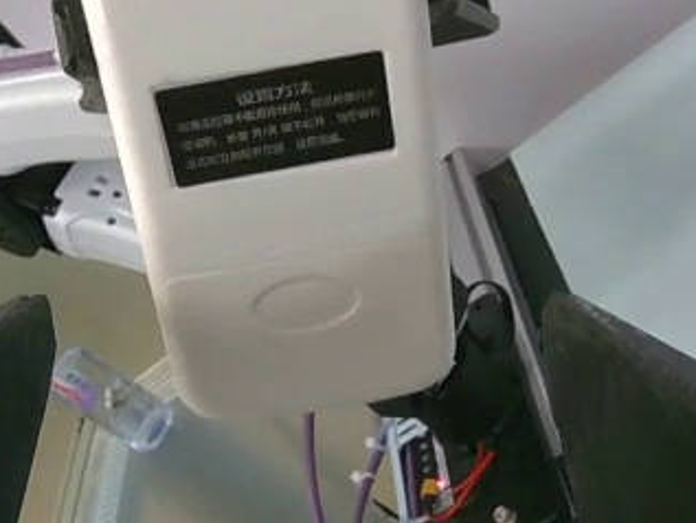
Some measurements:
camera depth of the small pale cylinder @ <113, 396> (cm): 86.7
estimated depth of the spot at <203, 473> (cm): 80.8
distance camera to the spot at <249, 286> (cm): 14.0
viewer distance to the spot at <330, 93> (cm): 12.6
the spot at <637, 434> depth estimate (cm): 10.9
